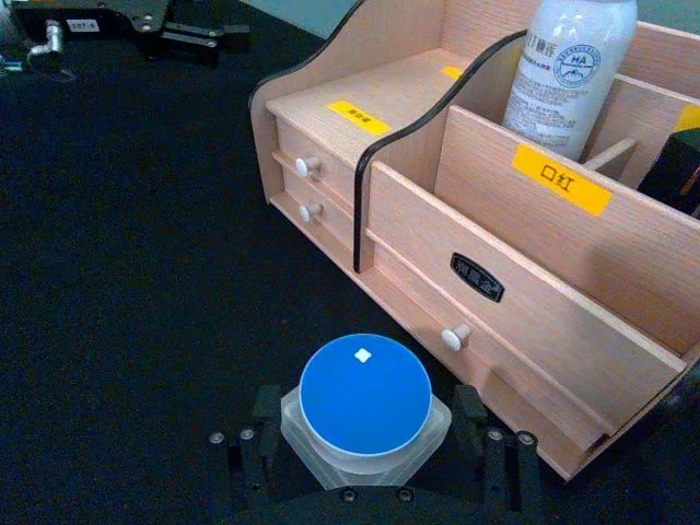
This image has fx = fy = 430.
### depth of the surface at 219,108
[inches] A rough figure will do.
18 in

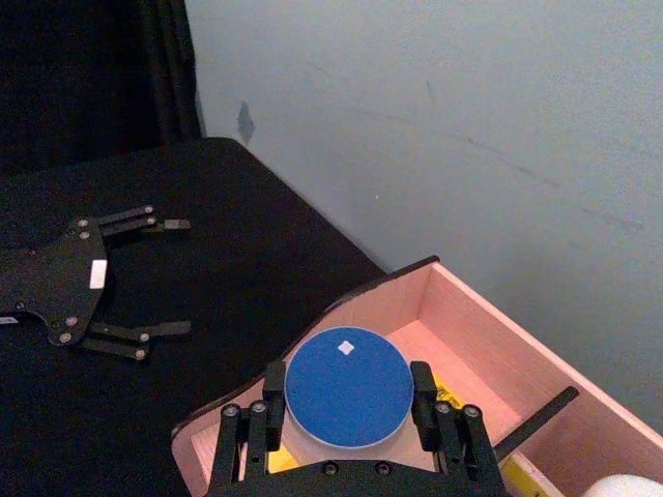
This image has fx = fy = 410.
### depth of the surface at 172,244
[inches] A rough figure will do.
19 in

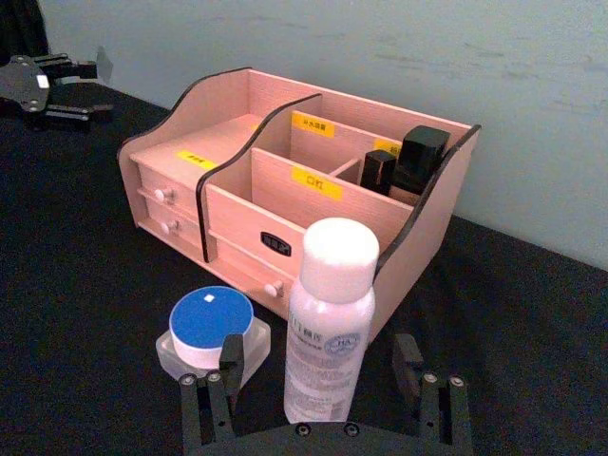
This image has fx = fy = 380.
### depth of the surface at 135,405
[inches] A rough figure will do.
10 in

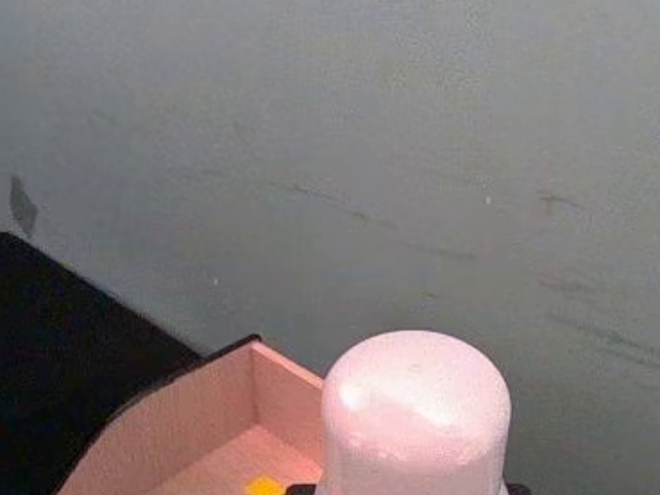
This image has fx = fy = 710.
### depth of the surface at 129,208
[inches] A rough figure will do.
24 in

